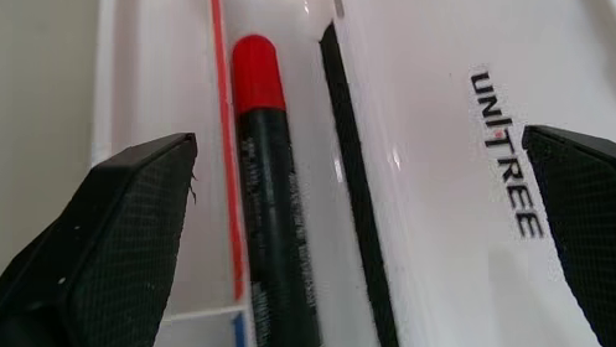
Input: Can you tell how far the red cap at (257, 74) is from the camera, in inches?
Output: 6.9 in
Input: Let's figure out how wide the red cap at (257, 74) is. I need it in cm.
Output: 1.6 cm
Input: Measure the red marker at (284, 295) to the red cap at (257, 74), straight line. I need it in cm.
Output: 7.4 cm
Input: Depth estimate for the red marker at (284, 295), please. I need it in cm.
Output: 14.7 cm
